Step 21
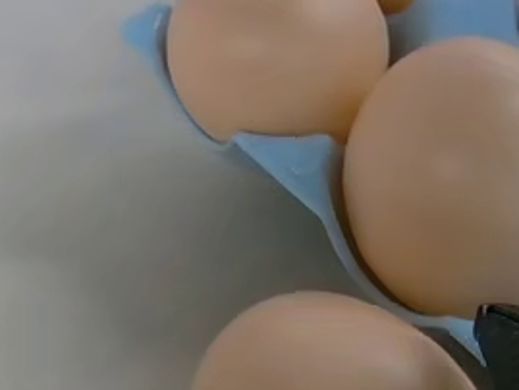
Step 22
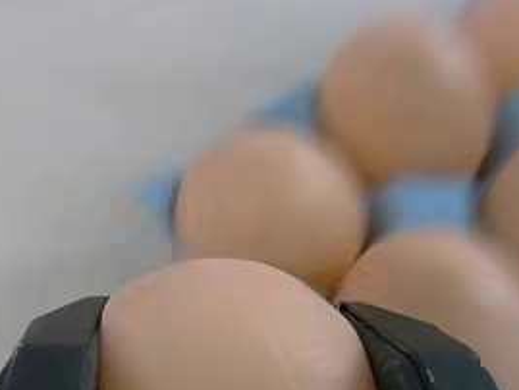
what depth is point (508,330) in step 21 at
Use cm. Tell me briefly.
About 9.6 cm from the camera.
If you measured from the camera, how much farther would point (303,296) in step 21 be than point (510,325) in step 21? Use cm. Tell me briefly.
About 2.1 cm further away.
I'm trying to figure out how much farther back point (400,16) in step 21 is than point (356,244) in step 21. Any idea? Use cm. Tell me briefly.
Around 2.9 cm, I think.
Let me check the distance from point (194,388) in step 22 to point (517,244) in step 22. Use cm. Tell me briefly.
About 10.6 cm, straight-line.
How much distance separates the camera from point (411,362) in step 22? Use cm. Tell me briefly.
7.7 cm or so.
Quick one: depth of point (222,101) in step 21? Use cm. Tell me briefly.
About 13.3 cm.
